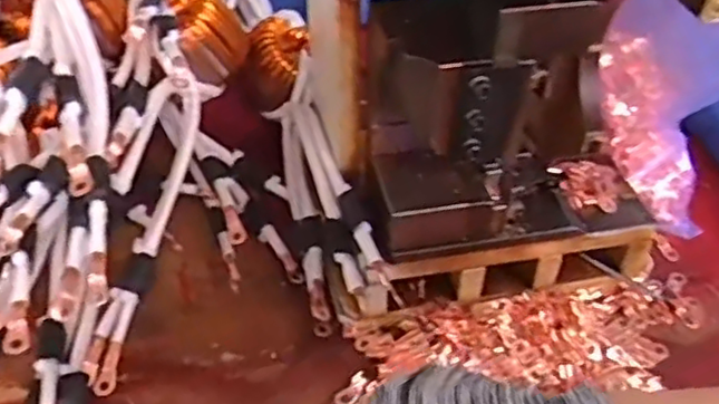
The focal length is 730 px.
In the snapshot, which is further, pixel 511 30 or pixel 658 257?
pixel 658 257

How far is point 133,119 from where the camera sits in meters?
0.488

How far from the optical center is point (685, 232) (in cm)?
58.0

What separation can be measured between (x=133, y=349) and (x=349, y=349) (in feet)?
0.472

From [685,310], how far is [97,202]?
1.306 feet

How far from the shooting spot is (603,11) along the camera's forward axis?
0.516 m

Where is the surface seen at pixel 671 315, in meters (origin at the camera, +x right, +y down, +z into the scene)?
(0.221, 0.081, 0.509)

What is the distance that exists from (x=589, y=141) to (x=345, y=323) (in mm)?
231

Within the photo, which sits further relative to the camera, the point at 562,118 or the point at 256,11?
the point at 256,11

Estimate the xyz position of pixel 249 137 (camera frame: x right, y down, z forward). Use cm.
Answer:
(-9.4, -5.3, 63.4)

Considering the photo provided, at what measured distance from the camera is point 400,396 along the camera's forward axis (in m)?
0.224

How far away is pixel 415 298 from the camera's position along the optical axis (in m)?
0.506

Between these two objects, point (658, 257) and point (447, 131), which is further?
point (658, 257)

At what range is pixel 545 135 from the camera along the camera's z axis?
624 millimetres

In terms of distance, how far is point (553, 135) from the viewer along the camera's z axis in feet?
1.998

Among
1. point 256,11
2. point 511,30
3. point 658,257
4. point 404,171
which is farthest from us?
point 256,11

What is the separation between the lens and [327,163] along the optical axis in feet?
1.730

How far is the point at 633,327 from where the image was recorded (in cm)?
50.1

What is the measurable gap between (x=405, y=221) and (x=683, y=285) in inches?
8.86

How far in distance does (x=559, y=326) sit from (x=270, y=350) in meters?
0.196

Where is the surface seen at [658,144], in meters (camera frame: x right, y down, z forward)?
(0.232, -0.043, 0.566)

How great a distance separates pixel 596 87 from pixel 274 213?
264 millimetres

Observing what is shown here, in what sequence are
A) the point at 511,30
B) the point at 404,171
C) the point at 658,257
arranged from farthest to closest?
the point at 658,257
the point at 404,171
the point at 511,30
